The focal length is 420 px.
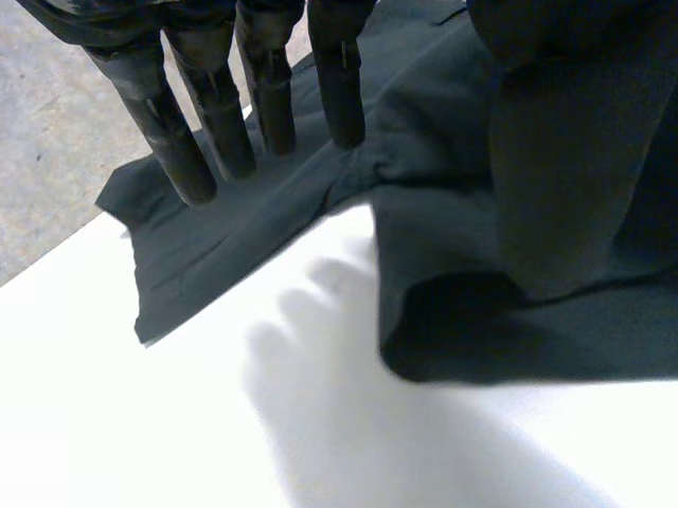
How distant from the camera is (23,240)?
544mm

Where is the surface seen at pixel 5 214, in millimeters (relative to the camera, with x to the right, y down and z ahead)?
(-428, -55, 527)

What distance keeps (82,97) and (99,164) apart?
0.287ft

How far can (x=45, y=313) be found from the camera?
419 millimetres

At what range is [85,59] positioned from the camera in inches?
21.21

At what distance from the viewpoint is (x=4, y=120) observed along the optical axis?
1.661 feet

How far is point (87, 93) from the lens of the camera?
549 millimetres

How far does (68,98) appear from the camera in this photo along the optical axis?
0.538m

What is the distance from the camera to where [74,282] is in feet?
1.468

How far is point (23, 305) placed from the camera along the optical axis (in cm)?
45.1

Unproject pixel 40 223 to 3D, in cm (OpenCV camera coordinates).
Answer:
(-40.0, -4.5, 55.1)

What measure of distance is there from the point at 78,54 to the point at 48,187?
17.8 centimetres

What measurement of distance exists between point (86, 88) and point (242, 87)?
22.3 centimetres

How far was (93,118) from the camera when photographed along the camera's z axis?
0.559m

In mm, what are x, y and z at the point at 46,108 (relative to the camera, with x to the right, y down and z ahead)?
(-376, -191, 527)
